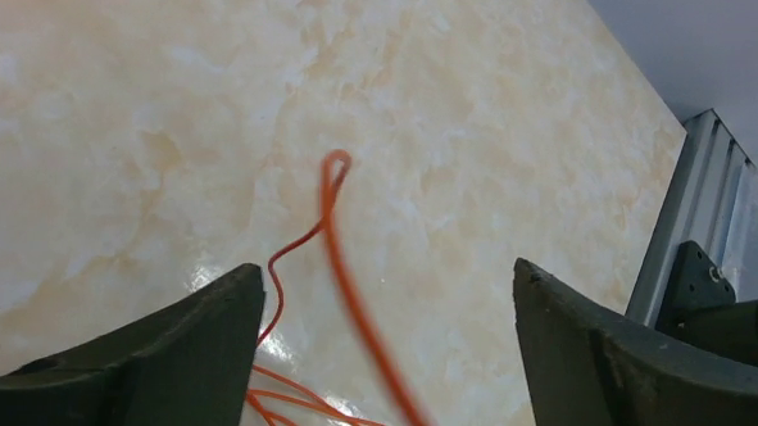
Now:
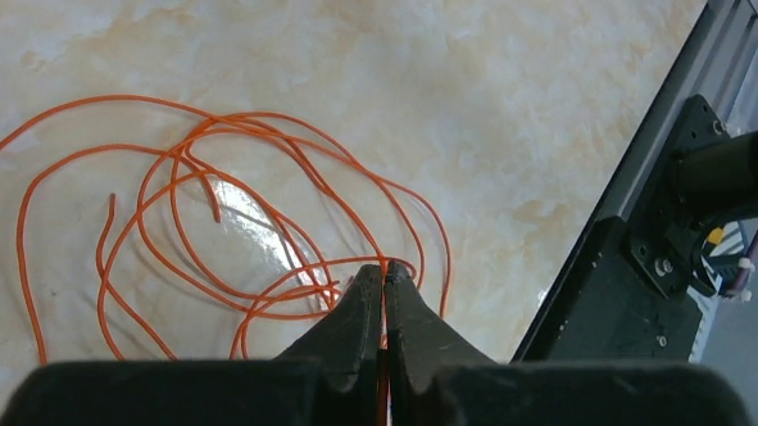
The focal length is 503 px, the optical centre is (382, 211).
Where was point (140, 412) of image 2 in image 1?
on the gripper
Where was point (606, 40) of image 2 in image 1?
[592, 197]
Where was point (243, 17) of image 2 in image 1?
[197, 249]
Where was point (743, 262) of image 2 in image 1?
out of view
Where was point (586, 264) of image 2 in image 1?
out of view
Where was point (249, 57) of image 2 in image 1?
hidden
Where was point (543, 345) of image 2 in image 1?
out of view
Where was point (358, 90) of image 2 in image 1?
[330, 311]
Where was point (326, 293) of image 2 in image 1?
out of view
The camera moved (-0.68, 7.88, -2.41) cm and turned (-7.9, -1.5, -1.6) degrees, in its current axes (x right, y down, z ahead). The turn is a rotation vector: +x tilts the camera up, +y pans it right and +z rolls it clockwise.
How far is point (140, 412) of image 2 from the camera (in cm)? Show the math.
In image 1: it moves with the camera, so can't triangulate
Estimated depth ~ 3.2 cm
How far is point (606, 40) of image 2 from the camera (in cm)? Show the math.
In image 1: (592, 197)
Lens distortion: small
With the camera's turn undone = (592, 197) rotated by (7.9, 1.5, 1.6) degrees = (612, 133)
Disparity in y = 133 - 40 = 93 px
Pixels from centre = 133 - 211 = -78 px
Depth = (focal length * move down - pixels from centre * move ahead) / disparity = (503 * 7.88 - (-78) * (-2.41)) / 93 = (3963.64 - 187.98) / 93 = 3775.66 / 93 = 40.6 cm
